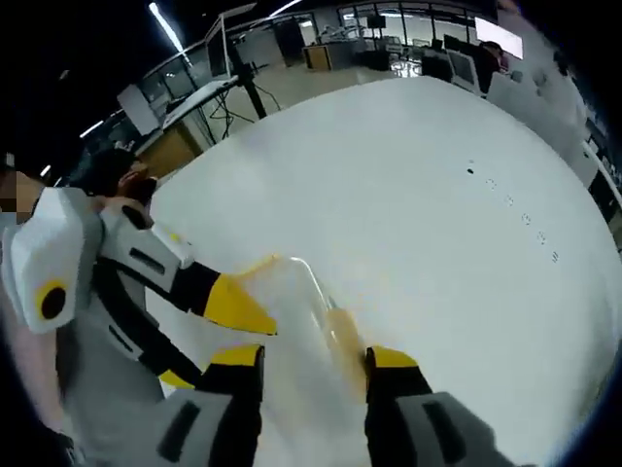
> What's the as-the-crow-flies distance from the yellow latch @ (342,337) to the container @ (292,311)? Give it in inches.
Approx. 2.3 in
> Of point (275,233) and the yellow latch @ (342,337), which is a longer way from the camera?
Point (275,233)
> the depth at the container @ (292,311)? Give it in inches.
Approx. 8.2 in
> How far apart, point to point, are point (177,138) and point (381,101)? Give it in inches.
Approx. 60.0 in
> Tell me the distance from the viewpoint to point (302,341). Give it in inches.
Approx. 7.5 in
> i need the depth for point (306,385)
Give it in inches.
Approx. 6.6 in
